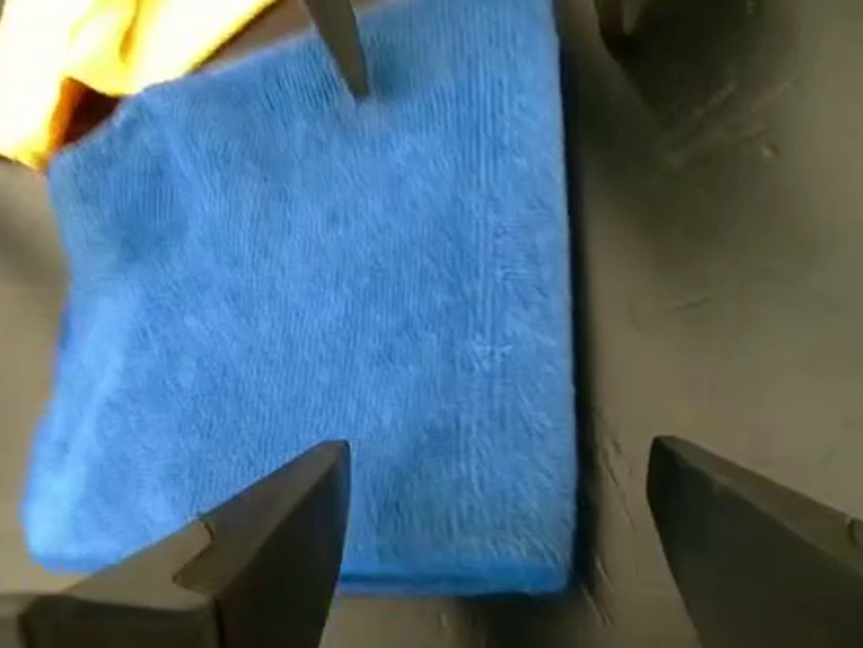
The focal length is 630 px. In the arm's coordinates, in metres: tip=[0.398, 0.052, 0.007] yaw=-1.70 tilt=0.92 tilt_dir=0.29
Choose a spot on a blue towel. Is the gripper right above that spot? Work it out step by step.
Blue towel: at (314, 235)
Where the gripper would land: (517, 476)
Gap right in the picture ~ -0.048 m
Gap up in the picture ~ 0.066 m
Picture right, in the arm's axes = (cos(yaw), sin(yaw)) = (cos(-1.70), sin(-1.70)) = (-0.129, -0.992)
Picture up, in the arm's axes = (-sin(yaw), cos(yaw)) = (0.992, -0.129)
Move = gap right * picture right + gap up * picture up = -0.048 * (-0.129, -0.992) + 0.066 * (0.992, -0.129) = (0.072, 0.039) m
Target = tip + move = (0.398, 0.052) + (0.072, 0.039) = (0.470, 0.091) m
Length of the move = sqrt(0.072**2 + 0.039**2) = 0.082 m
Lined up (within 0.02 m)? 0.082 >= 0.02, so no
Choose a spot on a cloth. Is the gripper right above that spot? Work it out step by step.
Cloth: at (110, 47)
Where the gripper would land: (517, 476)
Gap right in the picture ~ -0.147 m
Gap up in the picture ~ 0.180 m
Picture right, in the arm's axes = (cos(yaw), sin(yaw)) = (cos(-1.70), sin(-1.70)) = (-0.129, -0.992)
Picture up, in the arm's axes = (-sin(yaw), cos(yaw)) = (0.992, -0.129)
Move = gap right * picture right + gap up * picture up = -0.147 * (-0.129, -0.992) + 0.180 * (0.992, -0.129) = (0.198, 0.123) m
Target = tip + move = (0.398, 0.052) + (0.198, 0.123) = (0.596, 0.175) m
Length of the move = sqrt(0.198**2 + 0.123**2) = 0.233 m
Lined up (within 0.02 m)? 0.233 >= 0.02, so no
